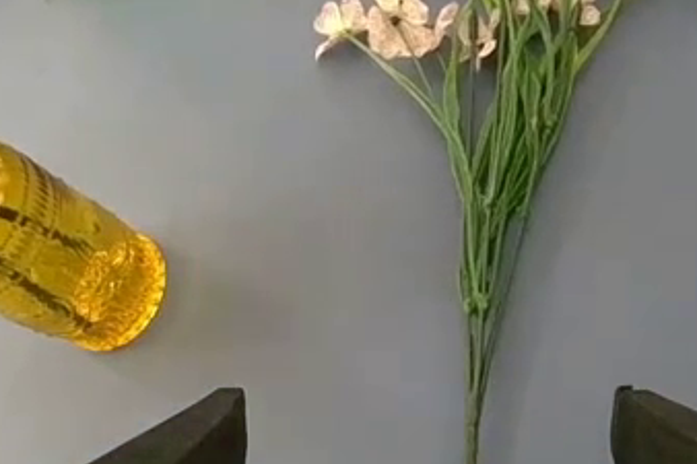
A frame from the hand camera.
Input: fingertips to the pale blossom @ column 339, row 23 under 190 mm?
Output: no
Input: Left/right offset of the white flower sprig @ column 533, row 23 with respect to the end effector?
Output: right: 56 mm
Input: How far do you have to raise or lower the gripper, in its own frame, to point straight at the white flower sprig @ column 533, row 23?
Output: up: 68 mm
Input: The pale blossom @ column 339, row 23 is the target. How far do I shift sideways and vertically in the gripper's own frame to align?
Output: left: 26 mm, up: 70 mm
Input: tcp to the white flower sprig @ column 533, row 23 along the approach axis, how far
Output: 199 mm
